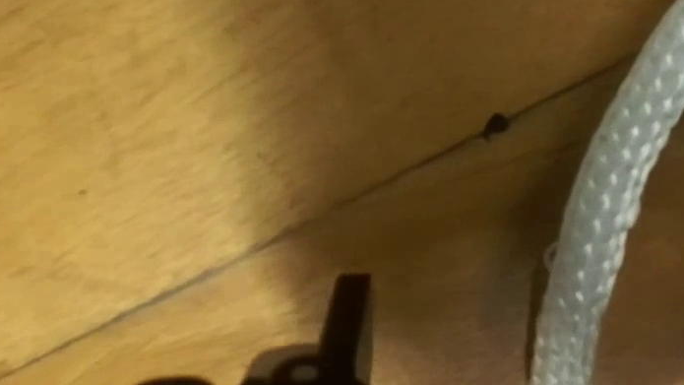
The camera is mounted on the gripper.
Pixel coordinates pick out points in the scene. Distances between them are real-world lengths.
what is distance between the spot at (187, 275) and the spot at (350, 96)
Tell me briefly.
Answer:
That's roughly 5.8 cm.
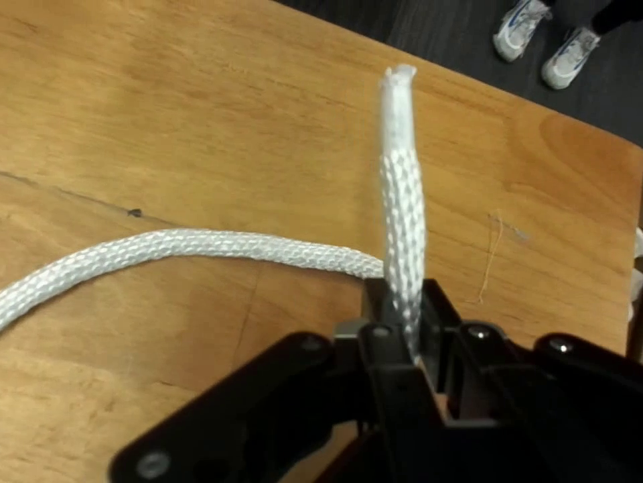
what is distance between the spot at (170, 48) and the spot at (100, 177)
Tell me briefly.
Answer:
That's roughly 8.2 cm.
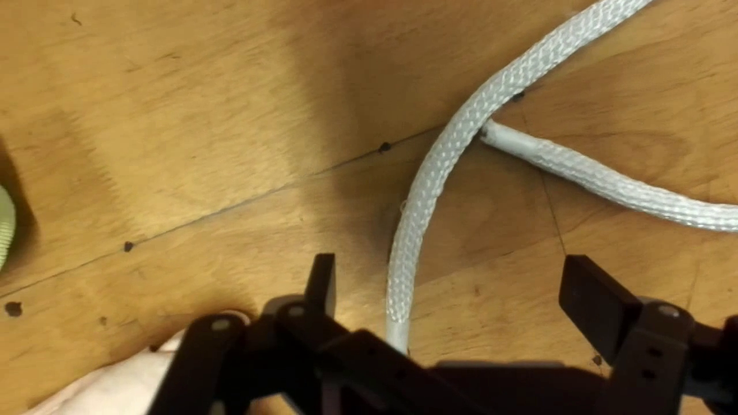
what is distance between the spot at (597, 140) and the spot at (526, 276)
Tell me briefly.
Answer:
That's roughly 7.7 cm.
